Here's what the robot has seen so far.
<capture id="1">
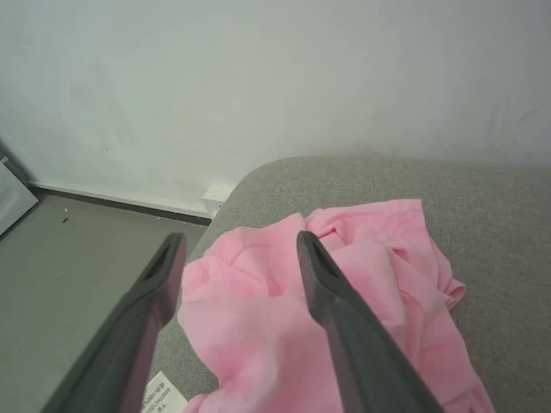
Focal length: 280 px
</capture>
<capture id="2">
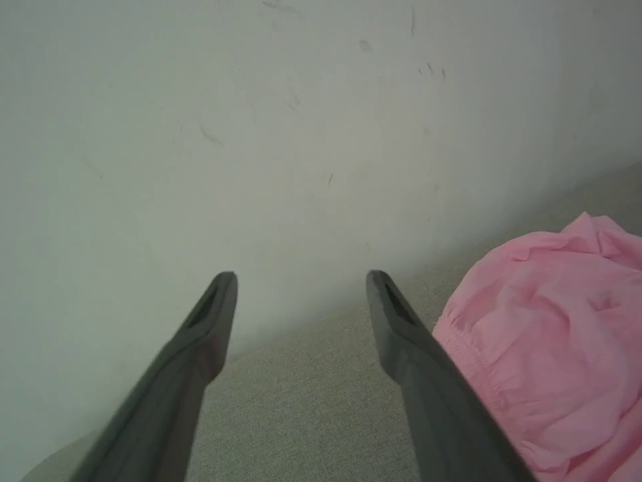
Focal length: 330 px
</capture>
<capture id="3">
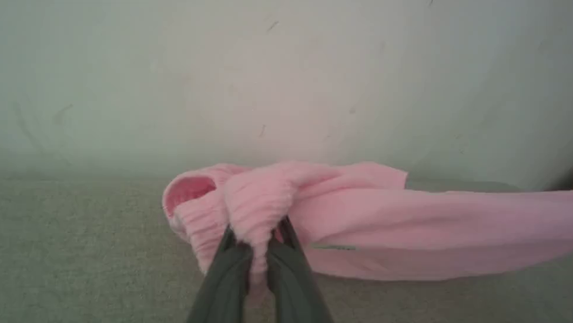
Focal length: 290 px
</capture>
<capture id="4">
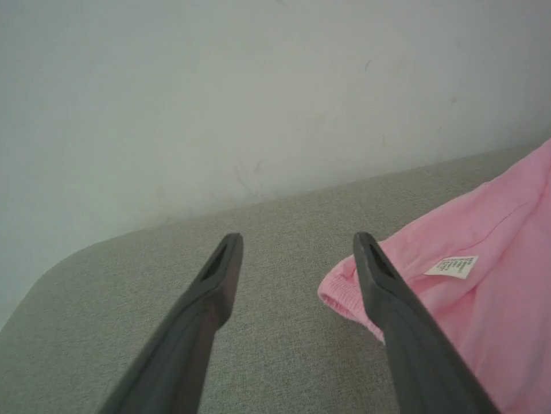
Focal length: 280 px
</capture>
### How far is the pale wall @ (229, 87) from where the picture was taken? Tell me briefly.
Measured from the camera, the pale wall @ (229, 87) is 0.401 meters away.

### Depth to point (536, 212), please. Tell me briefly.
Point (536, 212) has a depth from the camera of 0.214 meters.

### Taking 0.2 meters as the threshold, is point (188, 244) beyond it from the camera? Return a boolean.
True

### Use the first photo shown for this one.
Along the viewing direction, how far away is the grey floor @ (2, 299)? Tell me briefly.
In camera coordinates, the grey floor @ (2, 299) has a depth of 0.799 meters.

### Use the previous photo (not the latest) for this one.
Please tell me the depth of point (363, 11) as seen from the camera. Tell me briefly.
From where the picture was taken, point (363, 11) is about 0.319 meters away.

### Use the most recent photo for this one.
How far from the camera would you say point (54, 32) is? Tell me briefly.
Point (54, 32) has a depth from the camera of 0.347 meters.

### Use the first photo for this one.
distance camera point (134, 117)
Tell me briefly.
Point (134, 117) appears at a camera distance of 0.596 meters.

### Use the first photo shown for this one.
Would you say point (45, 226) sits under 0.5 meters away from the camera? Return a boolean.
False

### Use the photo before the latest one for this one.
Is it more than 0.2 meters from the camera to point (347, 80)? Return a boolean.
True

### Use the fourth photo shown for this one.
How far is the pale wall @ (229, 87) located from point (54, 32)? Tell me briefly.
The pale wall @ (229, 87) and point (54, 32) sit about 0.213 meters from each other.

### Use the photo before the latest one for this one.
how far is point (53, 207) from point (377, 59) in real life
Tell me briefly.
A string stretched from point (377, 59) to point (53, 207) would measure 0.373 meters.

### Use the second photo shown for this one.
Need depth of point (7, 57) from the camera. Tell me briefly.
Point (7, 57) sits 0.269 meters from the camera.

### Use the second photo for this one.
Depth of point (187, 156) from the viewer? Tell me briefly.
Looking through the camera, point (187, 156) is about 0.351 meters away.

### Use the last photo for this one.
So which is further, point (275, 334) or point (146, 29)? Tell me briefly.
Between point (275, 334) and point (146, 29), the one lying at greater depth is point (146, 29).

